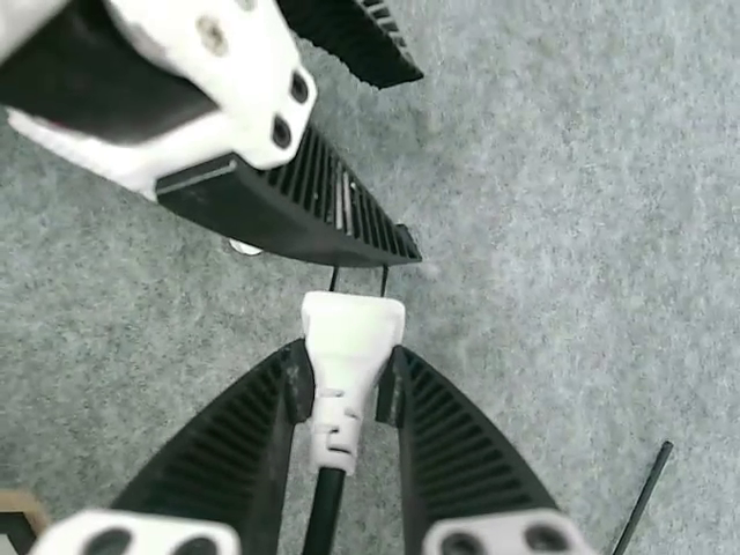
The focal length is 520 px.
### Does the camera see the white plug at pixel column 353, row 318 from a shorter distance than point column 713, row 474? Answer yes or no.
Yes

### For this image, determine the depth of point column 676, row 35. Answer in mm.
274 mm

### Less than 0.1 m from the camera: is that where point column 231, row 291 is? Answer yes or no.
No

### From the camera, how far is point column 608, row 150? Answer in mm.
262 mm

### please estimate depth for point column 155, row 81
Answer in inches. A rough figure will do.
3 in

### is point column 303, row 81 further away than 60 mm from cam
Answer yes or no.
Yes

